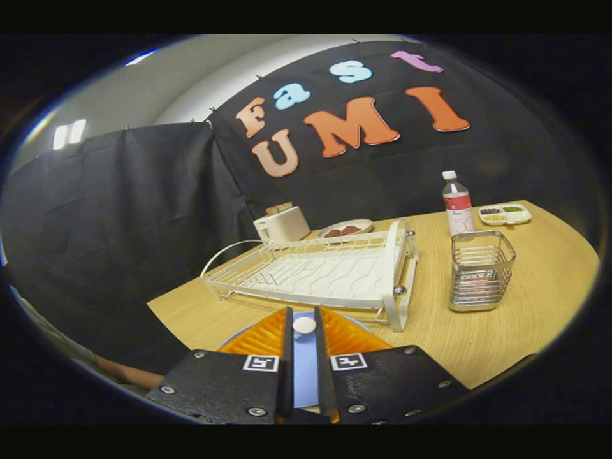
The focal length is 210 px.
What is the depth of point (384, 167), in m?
0.657
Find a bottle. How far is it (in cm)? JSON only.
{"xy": [458, 203], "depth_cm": 33.2}
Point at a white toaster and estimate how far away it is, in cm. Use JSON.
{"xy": [280, 224], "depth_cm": 73.6}
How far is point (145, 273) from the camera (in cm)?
84.9
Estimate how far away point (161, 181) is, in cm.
91.8
